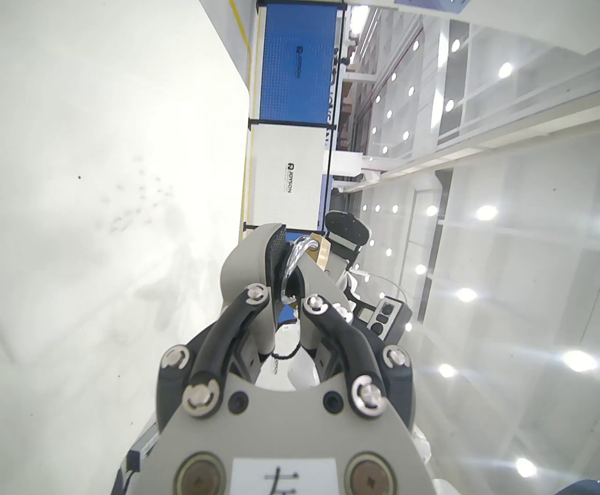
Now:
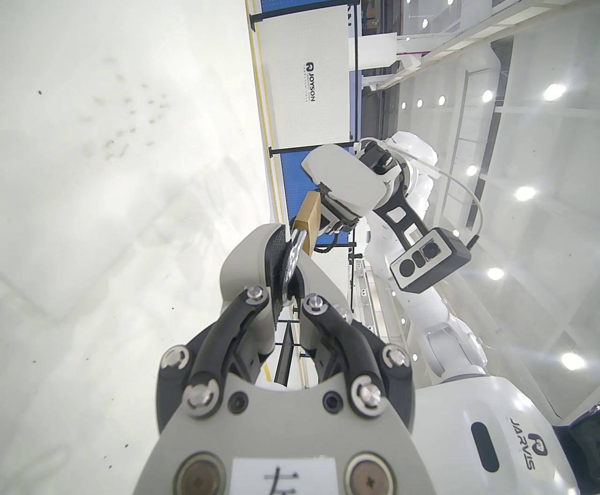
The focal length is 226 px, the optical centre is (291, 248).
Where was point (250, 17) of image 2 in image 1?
[249, 120]
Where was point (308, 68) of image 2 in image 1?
[289, 167]
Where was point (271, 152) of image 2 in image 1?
[245, 226]
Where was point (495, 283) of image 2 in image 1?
[446, 381]
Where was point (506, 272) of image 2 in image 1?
[456, 369]
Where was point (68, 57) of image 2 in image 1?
[108, 154]
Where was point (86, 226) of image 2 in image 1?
[75, 284]
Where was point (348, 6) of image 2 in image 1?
[326, 128]
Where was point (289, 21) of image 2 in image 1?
[280, 130]
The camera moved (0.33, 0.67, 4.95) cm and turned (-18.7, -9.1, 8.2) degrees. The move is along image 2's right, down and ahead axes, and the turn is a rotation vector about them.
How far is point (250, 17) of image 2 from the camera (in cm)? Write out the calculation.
Same point in image 1: (249, 120)
Lens distortion: too large to triangulate
Depth ≈ 233.0 cm
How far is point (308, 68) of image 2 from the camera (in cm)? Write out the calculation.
Same point in image 1: (289, 167)
Lens distortion: too large to triangulate
Depth ≈ 254.6 cm
